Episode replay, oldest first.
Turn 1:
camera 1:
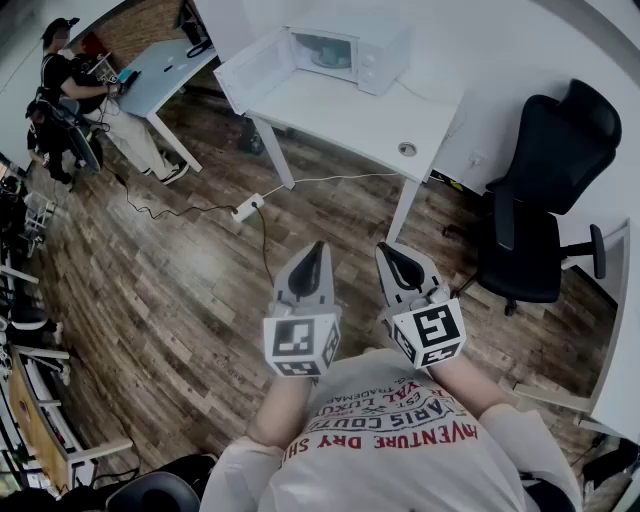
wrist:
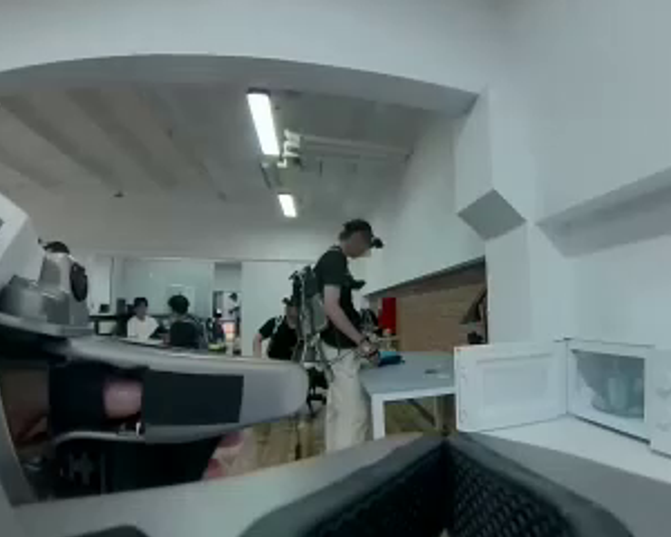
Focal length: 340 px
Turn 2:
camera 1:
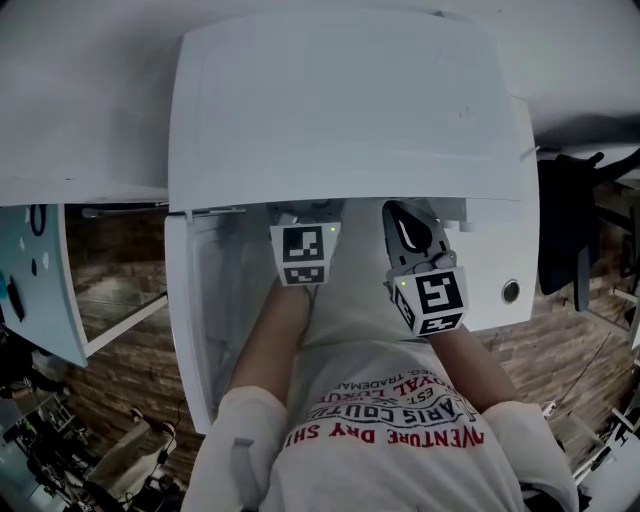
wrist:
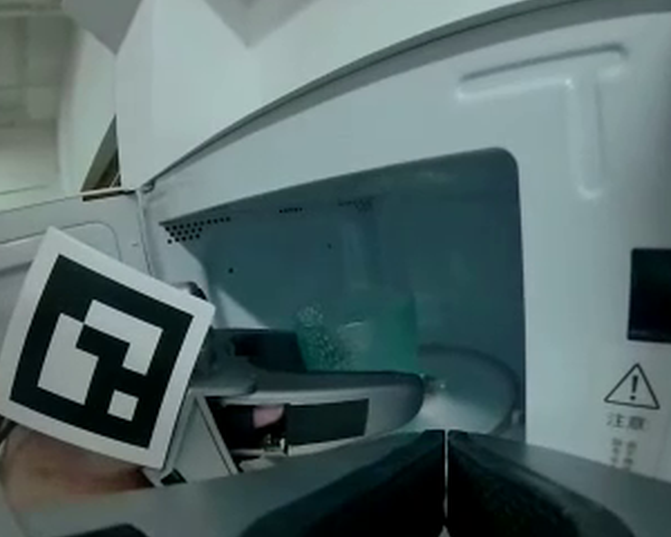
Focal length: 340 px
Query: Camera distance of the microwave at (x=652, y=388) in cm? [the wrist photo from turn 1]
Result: Approximately 50.5 cm
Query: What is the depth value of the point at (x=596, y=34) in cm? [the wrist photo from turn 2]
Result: Approximately 4.6 cm
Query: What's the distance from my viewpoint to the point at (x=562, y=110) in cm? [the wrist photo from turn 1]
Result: Approximately 100.1 cm
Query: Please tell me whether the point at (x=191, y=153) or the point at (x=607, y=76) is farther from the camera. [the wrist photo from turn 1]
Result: The point at (x=191, y=153)
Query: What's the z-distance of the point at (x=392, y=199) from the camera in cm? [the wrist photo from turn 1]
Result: Approximately 412.7 cm
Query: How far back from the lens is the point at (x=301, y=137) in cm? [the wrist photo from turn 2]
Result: Approximately 12.0 cm
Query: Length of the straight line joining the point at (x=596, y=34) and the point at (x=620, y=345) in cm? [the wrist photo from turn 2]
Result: Approximately 6.9 cm
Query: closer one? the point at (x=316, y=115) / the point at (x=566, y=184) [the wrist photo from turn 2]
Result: The point at (x=566, y=184)
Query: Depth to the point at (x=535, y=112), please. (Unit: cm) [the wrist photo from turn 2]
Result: Approximately 6.0 cm
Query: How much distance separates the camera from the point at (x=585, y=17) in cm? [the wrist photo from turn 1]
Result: Approximately 82.2 cm
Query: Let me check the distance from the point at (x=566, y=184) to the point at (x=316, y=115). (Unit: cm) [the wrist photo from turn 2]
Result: Approximately 8.4 cm
